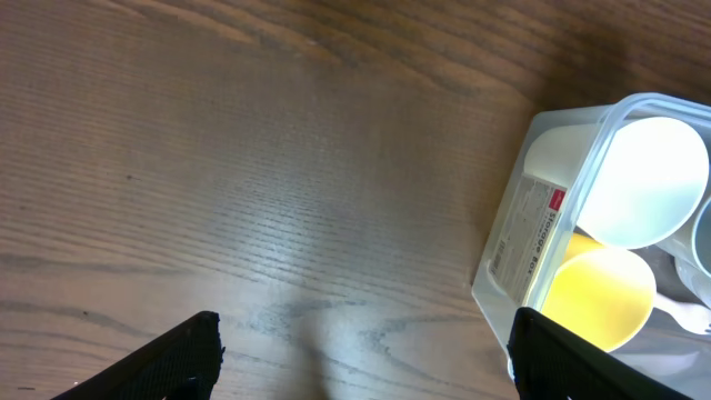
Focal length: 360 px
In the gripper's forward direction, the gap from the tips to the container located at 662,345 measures 178 millimetres.
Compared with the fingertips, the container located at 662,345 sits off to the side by 293 millimetres right.
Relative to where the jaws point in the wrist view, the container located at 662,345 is 204 millimetres down.
